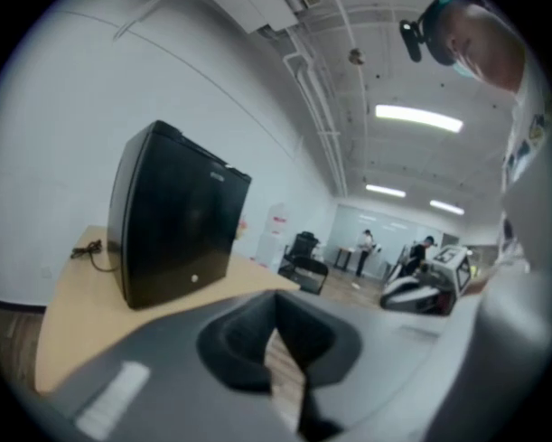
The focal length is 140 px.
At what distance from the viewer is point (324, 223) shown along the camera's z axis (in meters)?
4.74

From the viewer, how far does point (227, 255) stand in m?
0.55

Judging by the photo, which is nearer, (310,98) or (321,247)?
(310,98)

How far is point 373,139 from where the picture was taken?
8.616ft

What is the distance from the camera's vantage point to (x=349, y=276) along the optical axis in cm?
375.4

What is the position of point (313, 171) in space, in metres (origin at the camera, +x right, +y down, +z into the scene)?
(0.858, -1.151, 2.996)

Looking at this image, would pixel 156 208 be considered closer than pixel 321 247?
Yes

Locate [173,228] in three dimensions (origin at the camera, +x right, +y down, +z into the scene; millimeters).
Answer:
(-264, 18, 302)

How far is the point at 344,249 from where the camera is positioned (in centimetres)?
442.4

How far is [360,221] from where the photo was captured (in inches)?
175.20

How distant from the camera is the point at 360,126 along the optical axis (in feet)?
8.43

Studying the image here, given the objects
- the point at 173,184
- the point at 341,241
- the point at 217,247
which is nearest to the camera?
the point at 173,184

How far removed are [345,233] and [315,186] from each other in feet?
7.82

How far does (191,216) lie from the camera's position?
0.34 metres

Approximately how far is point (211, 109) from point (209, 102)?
0.233ft

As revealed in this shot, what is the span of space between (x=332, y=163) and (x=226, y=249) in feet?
10.74

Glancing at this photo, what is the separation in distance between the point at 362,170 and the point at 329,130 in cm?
267.1

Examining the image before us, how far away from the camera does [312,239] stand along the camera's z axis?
9.549ft

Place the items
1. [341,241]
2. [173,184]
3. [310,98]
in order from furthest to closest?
[341,241] > [310,98] > [173,184]

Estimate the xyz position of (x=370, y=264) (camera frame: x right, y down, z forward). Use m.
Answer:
(3.330, 1.514, 4.115)

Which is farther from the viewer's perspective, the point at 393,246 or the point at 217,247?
the point at 393,246

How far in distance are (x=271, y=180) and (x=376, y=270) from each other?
187.61 inches

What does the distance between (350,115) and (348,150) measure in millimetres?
1181
